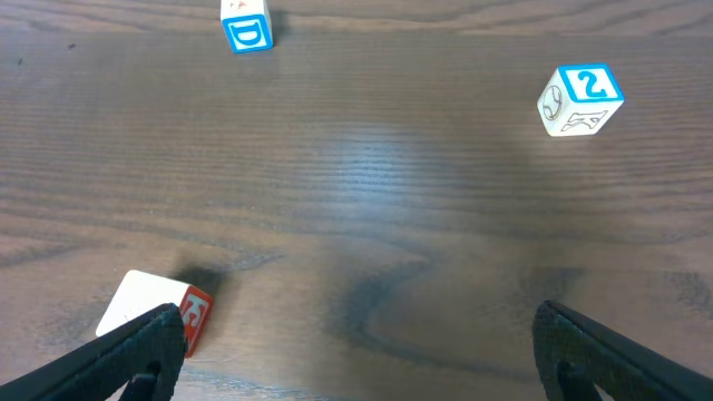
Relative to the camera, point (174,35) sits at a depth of 0.280 meters.
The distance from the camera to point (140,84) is 0.257 meters.
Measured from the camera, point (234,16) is 0.243 meters away.
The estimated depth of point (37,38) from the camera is 0.284 meters.
